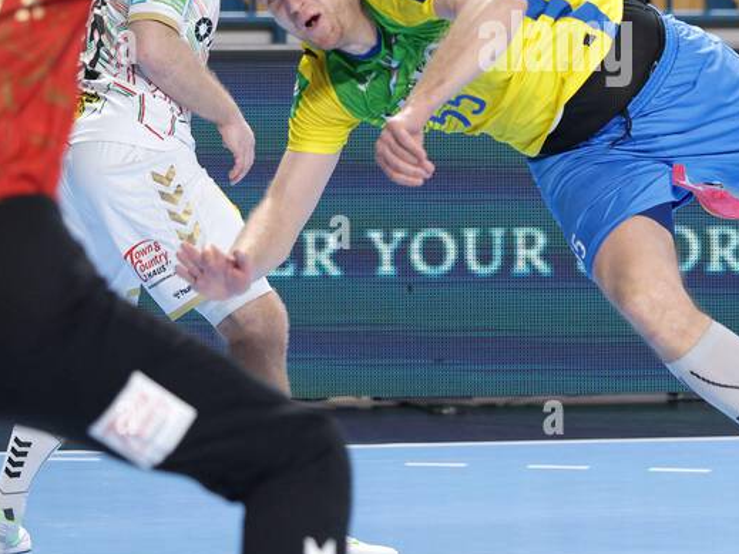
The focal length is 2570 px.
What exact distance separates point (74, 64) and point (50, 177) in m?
0.22

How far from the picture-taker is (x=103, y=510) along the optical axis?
8.88 metres

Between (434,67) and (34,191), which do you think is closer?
(34,191)

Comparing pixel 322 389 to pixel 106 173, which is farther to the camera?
pixel 322 389

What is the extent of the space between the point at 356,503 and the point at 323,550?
4.31 m

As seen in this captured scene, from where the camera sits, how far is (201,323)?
418 inches

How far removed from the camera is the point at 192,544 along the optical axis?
820 cm

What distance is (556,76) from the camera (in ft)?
23.4

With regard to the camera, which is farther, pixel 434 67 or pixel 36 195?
pixel 434 67

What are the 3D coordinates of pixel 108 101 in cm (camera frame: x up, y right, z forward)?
(54, -80, 797)

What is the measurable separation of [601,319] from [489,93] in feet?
12.3

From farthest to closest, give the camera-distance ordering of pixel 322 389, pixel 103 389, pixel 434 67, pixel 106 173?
pixel 322 389 > pixel 106 173 > pixel 434 67 > pixel 103 389

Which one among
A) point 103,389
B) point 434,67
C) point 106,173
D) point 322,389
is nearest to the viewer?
point 103,389

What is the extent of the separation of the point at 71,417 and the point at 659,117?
9.98 feet

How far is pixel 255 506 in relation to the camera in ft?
15.2

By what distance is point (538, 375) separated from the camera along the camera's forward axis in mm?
10821

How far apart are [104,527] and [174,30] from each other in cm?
184

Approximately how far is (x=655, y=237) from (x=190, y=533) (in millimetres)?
2165

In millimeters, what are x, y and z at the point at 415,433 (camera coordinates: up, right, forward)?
(-628, 184, 10393)

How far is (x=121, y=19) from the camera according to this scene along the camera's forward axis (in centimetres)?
792

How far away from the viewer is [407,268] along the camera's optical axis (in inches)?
421

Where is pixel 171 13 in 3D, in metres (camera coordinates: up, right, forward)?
(0.78, -0.59, 7.65)

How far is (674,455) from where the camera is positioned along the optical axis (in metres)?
9.81
